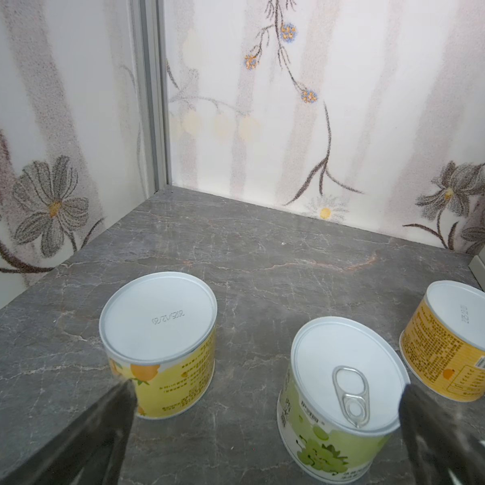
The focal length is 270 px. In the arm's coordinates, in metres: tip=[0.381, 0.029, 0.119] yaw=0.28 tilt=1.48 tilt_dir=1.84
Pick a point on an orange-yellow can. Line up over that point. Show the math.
Orange-yellow can: at (462, 339)
Spot straight below the gripper: below the picture
Gap right in the picture ≈ 0.163 m
Gap up in the picture ≈ 0.082 m
Picture right, in the arm's axes = (cos(yaw), sin(yaw)) = (cos(0.28), sin(0.28)) = (0.961, 0.276)
Picture up, in the arm's axes = (-sin(yaw), cos(yaw)) = (-0.276, 0.961)
Move = gap right * picture right + gap up * picture up = 0.163 * (0.961, 0.276) + 0.082 * (-0.276, 0.961) = (0.134, 0.124) m
New position = tip + move = (0.381, 0.029) + (0.134, 0.124) = (0.515, 0.153) m
Length of the move = sqrt(0.134^2 + 0.124^2) = 0.183 m
Lined up before moving (within 0.02 m)? 0.183 >= 0.02, so no
